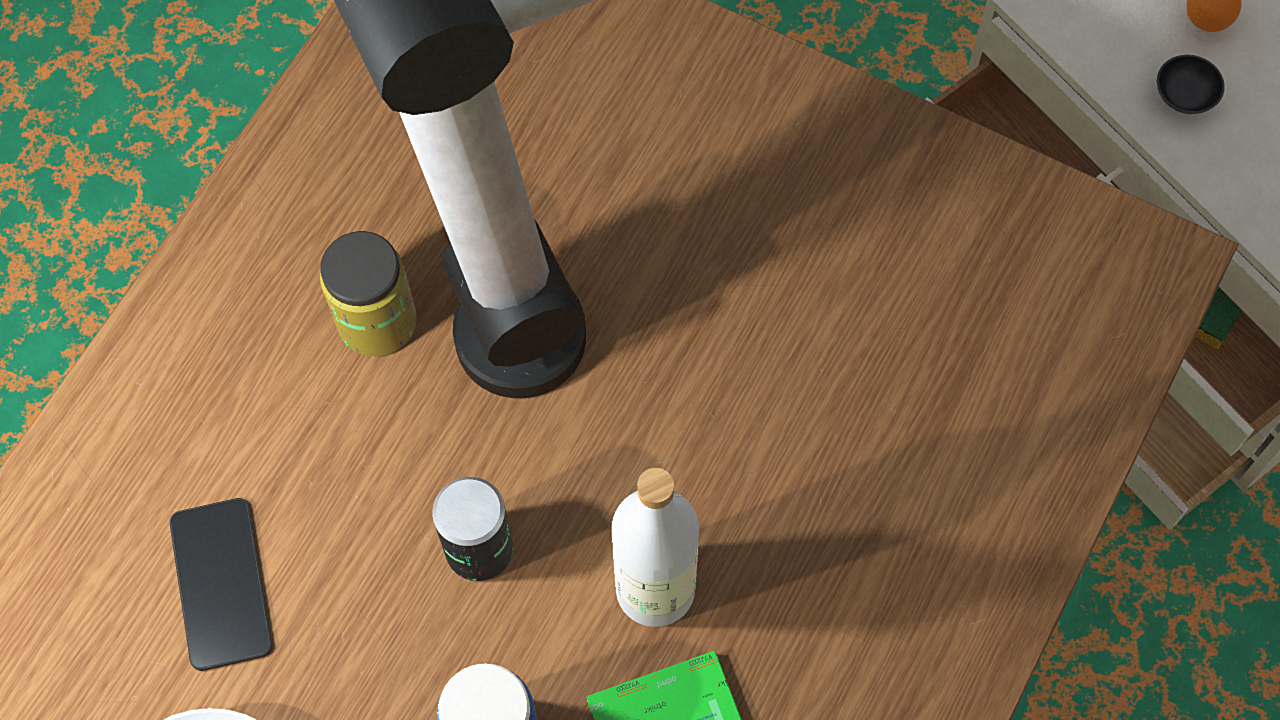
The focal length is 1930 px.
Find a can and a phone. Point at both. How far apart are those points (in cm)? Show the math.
Can: at (473, 528), depth ≈ 175.0 cm
Phone: at (220, 584), depth ≈ 184.9 cm
Difference across the image ≈ 25.8 cm
Depth difference = 184.9 − 175.0 = 9.9 cm
Total distance = √(difference across the image² + depth difference²) = √(25.8² + 9.9²) = 27.6 cm
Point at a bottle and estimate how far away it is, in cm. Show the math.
Pixel: (655, 551)
Edge pixels: (613, 547), (697, 547)
Size in the image = 697 − 613 = 84 px
Actual size ≈ 7.2 cm
Depth = focal length × actual size / size in the image = 1930 × 7.2 / 84 = 165.4 cm
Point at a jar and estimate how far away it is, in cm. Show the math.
Pixel: (368, 293)
Edge pixels: (329, 306), (407, 280)
Size in the image = √((407 − 329)² + (306 − 280)²) = 82 px
Actual size ≈ 7.9 cm
Depth = focal length × actual size / size in the image = 1930 × 7.9 / 82 = 185.9 cm
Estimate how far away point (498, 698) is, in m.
1.676
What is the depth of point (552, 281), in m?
1.806
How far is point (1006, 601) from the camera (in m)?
1.845
